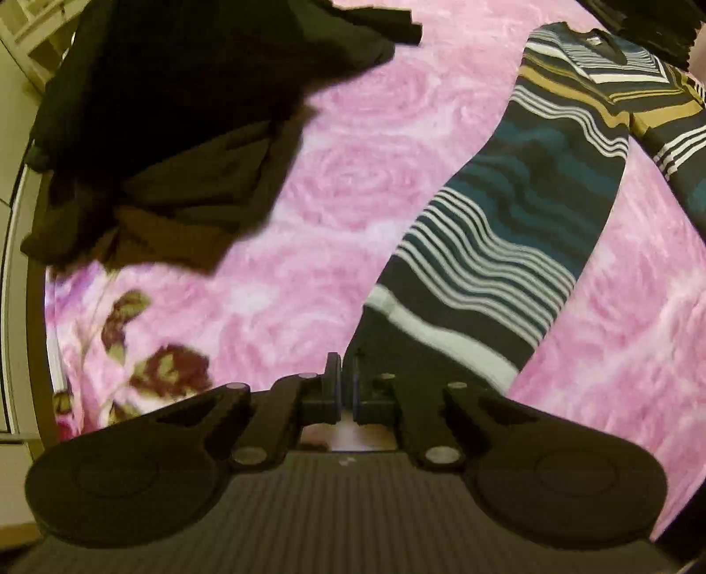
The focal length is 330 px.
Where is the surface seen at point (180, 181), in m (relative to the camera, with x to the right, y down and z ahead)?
(-0.117, -0.073, 0.199)

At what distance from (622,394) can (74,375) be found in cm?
42.9

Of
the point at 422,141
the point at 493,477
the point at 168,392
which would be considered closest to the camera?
the point at 493,477

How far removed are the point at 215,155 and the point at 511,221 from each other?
21.3cm

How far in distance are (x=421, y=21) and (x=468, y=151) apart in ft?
0.913

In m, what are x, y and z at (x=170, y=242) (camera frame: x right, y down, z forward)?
(-0.129, -0.033, 0.212)

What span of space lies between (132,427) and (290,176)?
21.9cm

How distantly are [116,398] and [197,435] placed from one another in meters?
0.191

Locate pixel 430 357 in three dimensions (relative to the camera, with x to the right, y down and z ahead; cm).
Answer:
(4.6, 4.0, 18.3)

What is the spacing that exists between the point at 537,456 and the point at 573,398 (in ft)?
0.568

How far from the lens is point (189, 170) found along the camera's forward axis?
0.651 ft

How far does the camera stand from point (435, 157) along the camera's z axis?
9.85 inches

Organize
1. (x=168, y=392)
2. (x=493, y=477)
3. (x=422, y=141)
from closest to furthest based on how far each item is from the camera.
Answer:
(x=493, y=477)
(x=168, y=392)
(x=422, y=141)

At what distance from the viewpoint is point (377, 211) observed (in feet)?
0.761

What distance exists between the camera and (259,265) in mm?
220

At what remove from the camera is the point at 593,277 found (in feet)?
0.687

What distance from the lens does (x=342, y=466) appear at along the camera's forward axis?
0.197 ft

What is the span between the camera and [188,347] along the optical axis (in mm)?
202

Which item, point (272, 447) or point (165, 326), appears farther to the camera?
point (165, 326)

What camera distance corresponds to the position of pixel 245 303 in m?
0.211

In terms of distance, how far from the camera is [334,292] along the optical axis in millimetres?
212

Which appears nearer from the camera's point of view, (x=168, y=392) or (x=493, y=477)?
(x=493, y=477)

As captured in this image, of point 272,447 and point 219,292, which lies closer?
point 272,447
